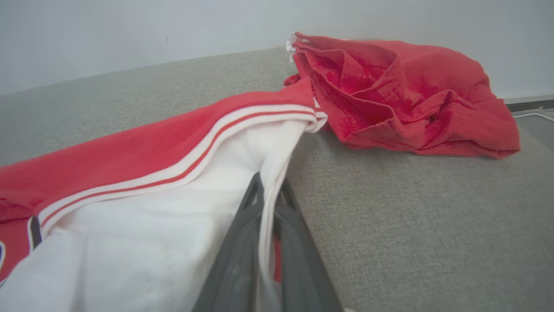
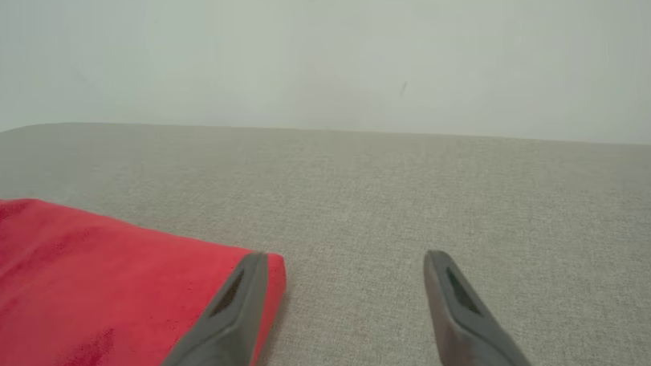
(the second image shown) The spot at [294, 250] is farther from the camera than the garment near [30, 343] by 68 millimeters.
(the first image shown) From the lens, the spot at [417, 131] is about 127 millimeters away.
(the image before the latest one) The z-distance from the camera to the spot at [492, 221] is 113 millimeters.
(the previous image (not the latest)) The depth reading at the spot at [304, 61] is 172 millimeters.
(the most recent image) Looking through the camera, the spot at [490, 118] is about 494 millimeters away.
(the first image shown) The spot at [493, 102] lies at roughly 143 millimeters from the camera.
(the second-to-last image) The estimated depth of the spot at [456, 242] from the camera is 108 millimeters.
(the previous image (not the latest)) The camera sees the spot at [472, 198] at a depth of 123 millimeters.
